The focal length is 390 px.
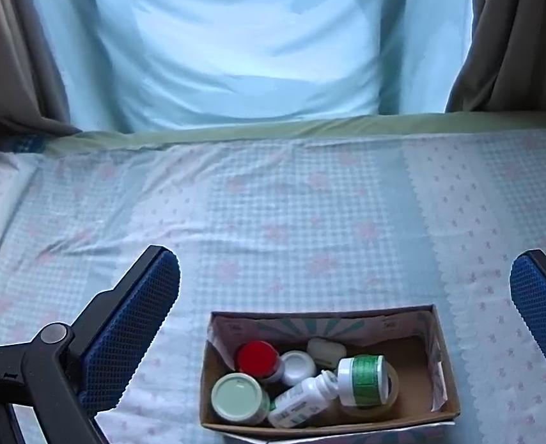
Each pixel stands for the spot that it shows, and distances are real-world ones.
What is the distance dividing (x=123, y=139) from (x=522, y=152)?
1.018m

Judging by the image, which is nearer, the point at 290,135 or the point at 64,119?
the point at 290,135

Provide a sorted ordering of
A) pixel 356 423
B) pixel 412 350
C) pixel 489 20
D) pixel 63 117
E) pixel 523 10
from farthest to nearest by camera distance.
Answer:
pixel 63 117 > pixel 489 20 > pixel 523 10 > pixel 412 350 > pixel 356 423

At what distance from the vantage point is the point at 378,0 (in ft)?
2.961

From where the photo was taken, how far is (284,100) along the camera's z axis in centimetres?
119.9

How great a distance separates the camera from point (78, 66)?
44.53 inches

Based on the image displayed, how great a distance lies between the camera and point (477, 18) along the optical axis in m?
0.752

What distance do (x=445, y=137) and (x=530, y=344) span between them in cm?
52.1

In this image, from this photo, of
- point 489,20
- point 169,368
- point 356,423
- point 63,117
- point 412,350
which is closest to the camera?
point 356,423

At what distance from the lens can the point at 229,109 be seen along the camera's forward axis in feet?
4.064

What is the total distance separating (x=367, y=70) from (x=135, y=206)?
0.760 m

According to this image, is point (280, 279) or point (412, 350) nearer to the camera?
point (412, 350)

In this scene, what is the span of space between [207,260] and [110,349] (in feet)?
2.129

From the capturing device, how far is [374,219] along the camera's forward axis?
733 mm

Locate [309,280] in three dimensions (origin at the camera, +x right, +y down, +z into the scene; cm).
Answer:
(5.9, 10.1, 67.5)

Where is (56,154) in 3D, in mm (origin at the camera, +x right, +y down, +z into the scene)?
(-631, -156, 1003)

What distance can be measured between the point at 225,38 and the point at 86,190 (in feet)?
1.873

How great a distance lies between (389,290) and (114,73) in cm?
105.5

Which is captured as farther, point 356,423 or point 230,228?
point 230,228

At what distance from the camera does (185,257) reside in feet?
2.440

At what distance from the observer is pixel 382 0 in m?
0.901

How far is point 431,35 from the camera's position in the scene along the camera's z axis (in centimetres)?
96.1

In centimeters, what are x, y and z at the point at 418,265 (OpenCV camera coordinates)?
(24.9, 8.3, 65.4)
